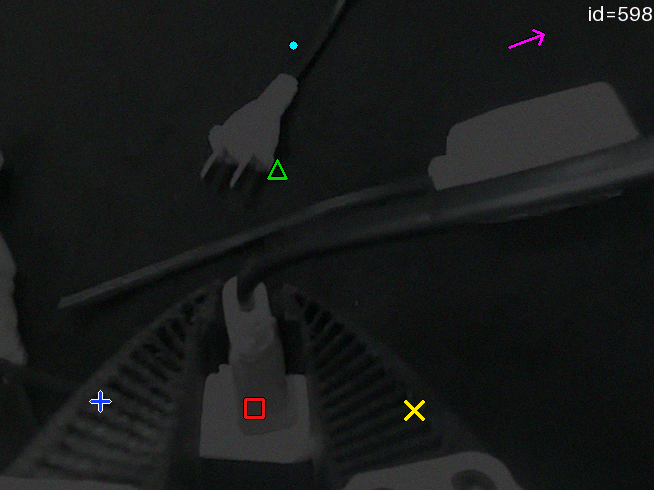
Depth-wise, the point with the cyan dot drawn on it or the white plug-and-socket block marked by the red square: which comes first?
white plug-and-socket block marked by the red square
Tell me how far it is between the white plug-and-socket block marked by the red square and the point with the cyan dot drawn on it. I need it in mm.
153
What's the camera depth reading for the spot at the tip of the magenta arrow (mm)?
207
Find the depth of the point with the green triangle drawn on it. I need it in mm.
203
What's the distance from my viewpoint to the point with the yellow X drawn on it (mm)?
93
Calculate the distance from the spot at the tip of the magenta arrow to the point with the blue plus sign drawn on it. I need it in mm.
190
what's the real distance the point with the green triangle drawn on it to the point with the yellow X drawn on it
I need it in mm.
127
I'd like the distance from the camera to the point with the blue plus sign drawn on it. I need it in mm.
91
